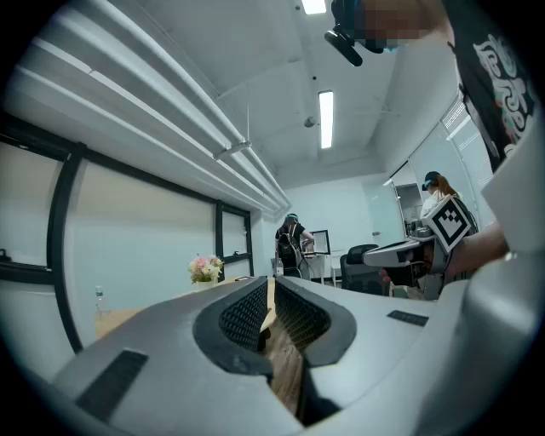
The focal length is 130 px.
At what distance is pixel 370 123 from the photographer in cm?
217.4

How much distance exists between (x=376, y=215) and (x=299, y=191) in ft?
7.03

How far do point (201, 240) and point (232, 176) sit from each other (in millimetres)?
912

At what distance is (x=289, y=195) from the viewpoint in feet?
12.01

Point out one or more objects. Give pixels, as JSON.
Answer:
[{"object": "flowers", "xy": [205, 267]}]

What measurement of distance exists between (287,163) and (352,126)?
1.99 meters

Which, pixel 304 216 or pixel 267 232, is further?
pixel 304 216

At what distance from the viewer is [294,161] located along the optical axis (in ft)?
11.72

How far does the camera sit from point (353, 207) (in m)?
2.92

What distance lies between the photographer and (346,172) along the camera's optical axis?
3137mm

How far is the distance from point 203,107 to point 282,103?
6.124 feet

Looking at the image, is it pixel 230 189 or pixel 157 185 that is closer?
pixel 157 185

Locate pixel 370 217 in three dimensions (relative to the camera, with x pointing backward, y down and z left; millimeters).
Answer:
(-2710, 61, -2452)

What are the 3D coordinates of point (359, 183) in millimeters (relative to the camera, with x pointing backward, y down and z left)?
(-2952, -837, -2329)

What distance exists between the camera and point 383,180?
270.6 cm

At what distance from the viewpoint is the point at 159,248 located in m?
0.96

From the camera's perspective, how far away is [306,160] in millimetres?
3592

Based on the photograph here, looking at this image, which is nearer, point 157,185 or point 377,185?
point 157,185
